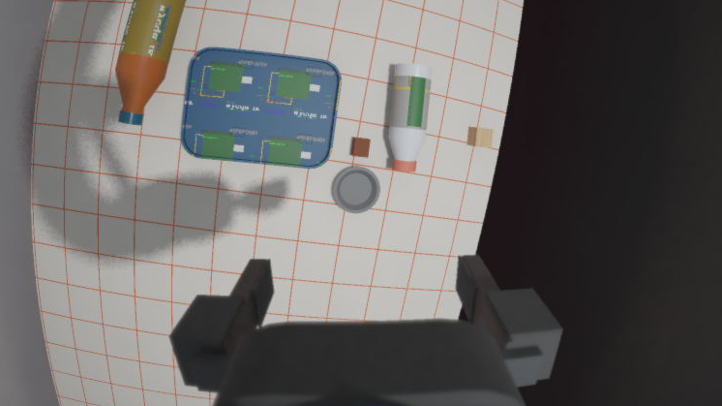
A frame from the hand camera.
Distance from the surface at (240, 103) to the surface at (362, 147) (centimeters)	15.8
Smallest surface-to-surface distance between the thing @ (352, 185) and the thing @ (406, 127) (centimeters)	2.2
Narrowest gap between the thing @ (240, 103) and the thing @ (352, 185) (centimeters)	2.3
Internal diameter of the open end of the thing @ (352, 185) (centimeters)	5.2
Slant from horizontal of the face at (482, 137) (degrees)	0
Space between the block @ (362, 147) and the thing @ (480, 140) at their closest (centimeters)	14.0
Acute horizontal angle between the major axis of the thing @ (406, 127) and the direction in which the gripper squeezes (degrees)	84
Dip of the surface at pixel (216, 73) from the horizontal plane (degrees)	0
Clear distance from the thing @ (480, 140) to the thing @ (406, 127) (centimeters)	7.2
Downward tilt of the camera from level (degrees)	72
